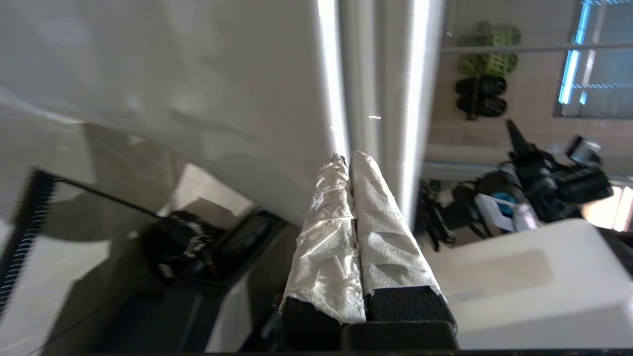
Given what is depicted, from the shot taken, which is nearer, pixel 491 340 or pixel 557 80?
pixel 491 340

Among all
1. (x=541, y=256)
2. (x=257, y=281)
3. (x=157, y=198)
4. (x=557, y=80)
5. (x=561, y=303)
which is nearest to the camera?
(x=561, y=303)

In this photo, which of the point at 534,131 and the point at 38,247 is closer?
the point at 38,247

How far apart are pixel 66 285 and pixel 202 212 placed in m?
0.282

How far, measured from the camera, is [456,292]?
381mm

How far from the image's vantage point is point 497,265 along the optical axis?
1.249ft

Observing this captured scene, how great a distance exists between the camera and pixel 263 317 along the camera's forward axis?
1.589 feet

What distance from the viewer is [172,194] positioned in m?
0.587

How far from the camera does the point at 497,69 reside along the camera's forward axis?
1.594 metres

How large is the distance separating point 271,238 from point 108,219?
0.790ft

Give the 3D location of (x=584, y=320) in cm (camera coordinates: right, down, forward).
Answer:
(23.5, 11.9, 28.0)

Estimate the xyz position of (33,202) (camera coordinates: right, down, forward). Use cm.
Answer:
(-33.3, 2.1, 37.7)

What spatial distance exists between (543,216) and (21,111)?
2.686 feet

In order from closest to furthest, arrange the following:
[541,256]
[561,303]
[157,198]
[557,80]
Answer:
[561,303] → [541,256] → [157,198] → [557,80]

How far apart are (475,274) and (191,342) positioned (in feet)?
1.125

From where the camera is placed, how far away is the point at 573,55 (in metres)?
1.511

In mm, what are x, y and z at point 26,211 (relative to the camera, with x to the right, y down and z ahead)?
(-336, 31, 370)

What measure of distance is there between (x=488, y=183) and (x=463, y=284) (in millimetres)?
330

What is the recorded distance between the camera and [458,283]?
1.293ft

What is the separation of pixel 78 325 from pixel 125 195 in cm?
18.7

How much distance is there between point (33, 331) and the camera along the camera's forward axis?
1.274 feet

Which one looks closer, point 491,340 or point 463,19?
point 491,340

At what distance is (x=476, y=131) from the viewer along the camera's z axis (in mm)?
1703
